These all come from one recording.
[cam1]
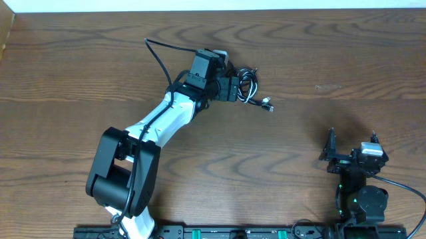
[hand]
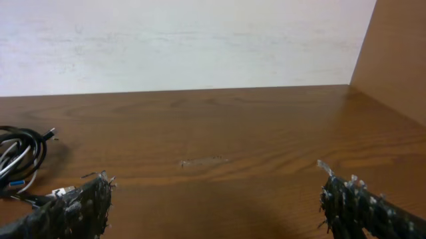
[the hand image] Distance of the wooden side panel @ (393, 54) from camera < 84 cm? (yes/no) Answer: Yes.
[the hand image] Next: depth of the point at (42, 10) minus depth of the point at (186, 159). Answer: About 11.1 cm.
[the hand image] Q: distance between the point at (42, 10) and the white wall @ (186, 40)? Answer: About 32.7 cm.
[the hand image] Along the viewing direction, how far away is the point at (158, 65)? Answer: About 57.7 cm.
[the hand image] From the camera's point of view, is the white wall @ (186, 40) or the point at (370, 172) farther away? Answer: The white wall @ (186, 40).
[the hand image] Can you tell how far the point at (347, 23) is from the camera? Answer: About 59.0 cm.
